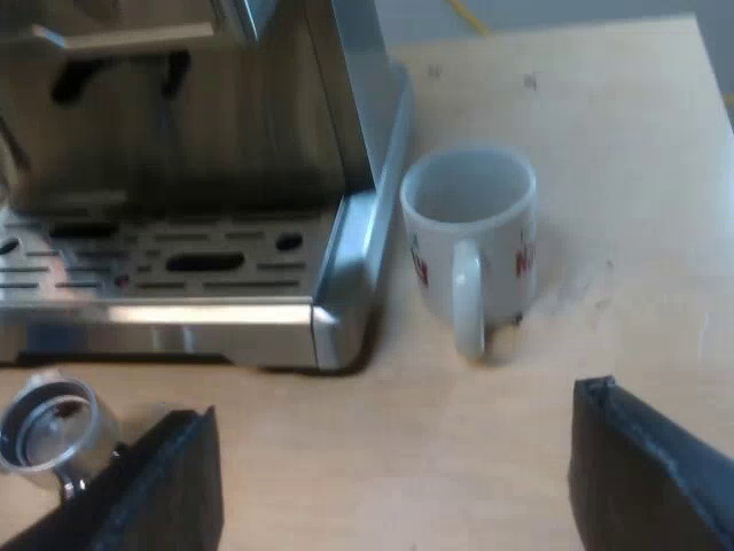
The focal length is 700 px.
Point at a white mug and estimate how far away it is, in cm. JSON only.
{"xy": [470, 235], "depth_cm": 40.0}
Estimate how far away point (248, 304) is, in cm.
43.9
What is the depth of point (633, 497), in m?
0.093
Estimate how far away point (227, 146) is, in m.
0.496
